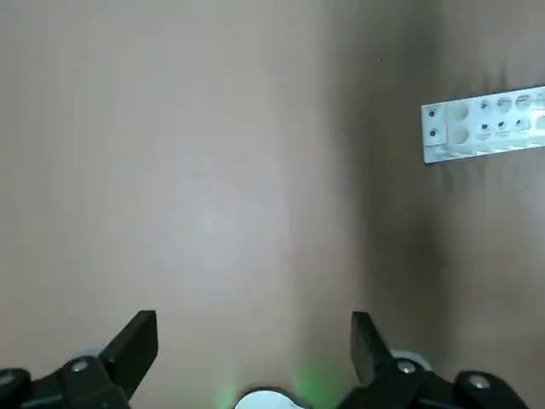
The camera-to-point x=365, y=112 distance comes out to 572 millimetres.
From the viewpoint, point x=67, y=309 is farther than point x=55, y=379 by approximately 584 millimetres.
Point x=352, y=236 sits 625 millimetres from the camera.
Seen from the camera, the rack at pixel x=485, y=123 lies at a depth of 521 millimetres.
